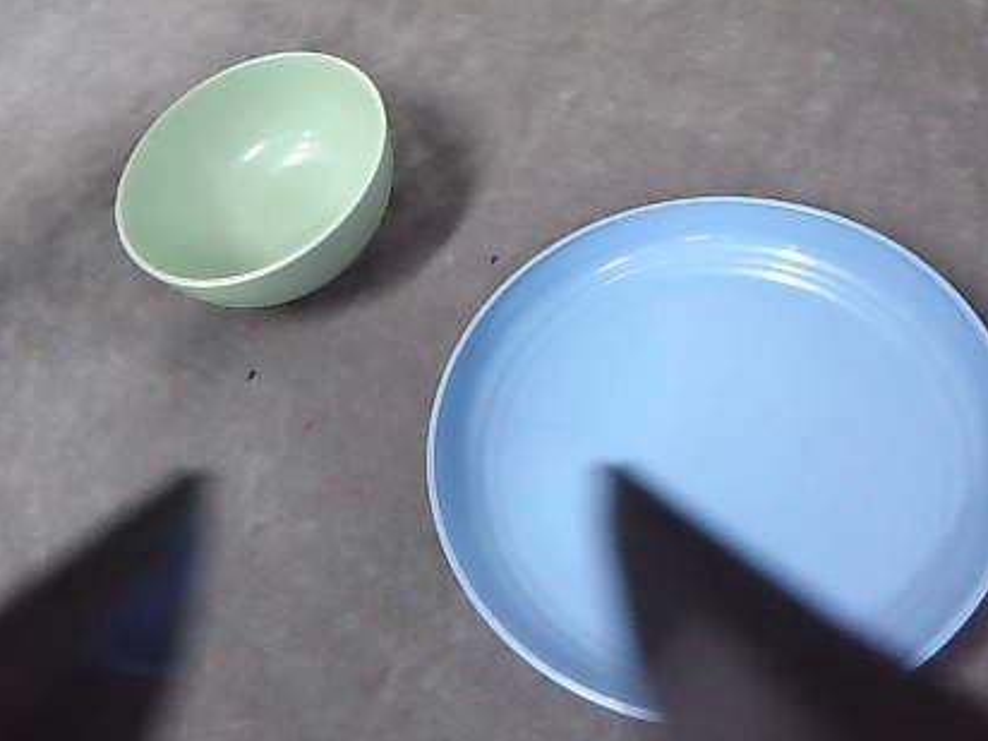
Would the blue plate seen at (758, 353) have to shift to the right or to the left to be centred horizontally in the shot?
left
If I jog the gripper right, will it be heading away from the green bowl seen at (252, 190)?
yes
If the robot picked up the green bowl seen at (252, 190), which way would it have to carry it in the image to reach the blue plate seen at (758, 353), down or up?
down
